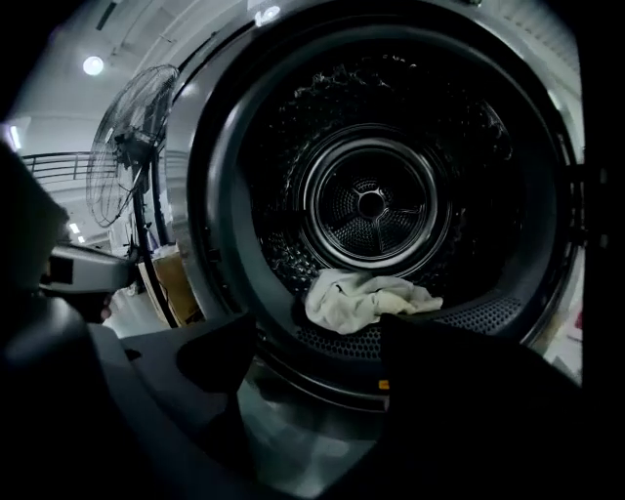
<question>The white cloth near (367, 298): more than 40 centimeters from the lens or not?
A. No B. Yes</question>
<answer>A</answer>
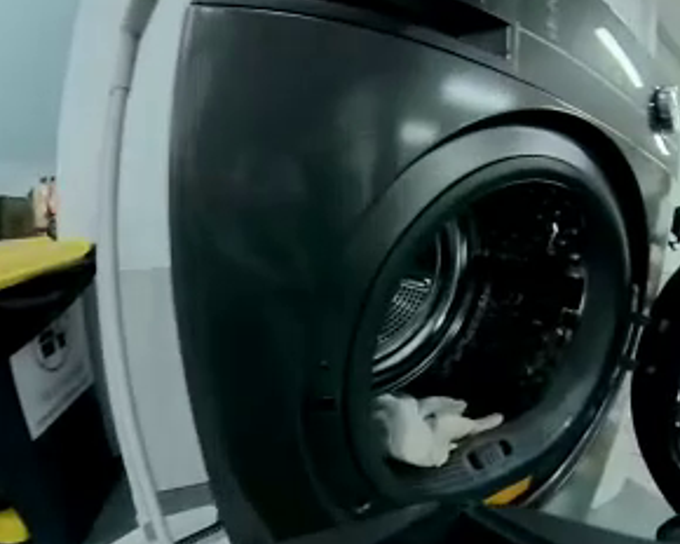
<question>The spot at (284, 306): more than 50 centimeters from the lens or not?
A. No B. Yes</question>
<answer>A</answer>
